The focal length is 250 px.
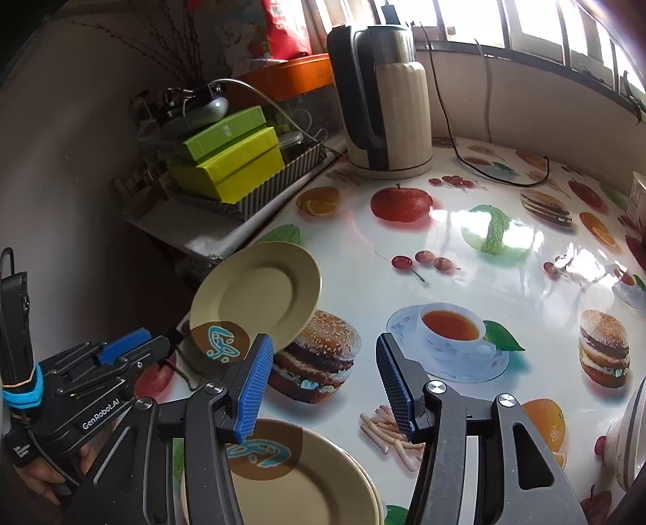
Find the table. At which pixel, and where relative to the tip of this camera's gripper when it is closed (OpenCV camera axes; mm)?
[464,279], offset (134, -32, 79)

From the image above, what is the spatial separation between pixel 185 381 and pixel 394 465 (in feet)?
0.687

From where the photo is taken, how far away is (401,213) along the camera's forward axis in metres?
0.289

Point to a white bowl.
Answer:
(630,440)

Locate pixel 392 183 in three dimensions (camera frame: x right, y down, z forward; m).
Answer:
(0.102, -0.133, 0.338)

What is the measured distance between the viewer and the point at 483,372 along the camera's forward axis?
0.151 metres

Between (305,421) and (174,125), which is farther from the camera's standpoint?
(174,125)

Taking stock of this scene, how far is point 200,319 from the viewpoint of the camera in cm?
23.8

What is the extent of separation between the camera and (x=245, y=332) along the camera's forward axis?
22.3 centimetres

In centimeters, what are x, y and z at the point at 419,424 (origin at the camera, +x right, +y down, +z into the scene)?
(3.0, 4.7, 6.3)

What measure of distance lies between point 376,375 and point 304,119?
0.501m

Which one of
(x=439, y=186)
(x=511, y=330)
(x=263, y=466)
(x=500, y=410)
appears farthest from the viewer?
(x=439, y=186)

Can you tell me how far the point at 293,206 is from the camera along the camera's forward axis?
35.4 cm

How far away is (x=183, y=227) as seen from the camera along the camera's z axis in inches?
17.17

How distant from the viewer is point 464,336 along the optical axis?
0.175 m

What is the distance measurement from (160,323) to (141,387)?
862mm

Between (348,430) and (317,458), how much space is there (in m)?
0.035

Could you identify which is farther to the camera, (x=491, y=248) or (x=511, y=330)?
(x=491, y=248)

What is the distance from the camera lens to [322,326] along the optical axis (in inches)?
8.58
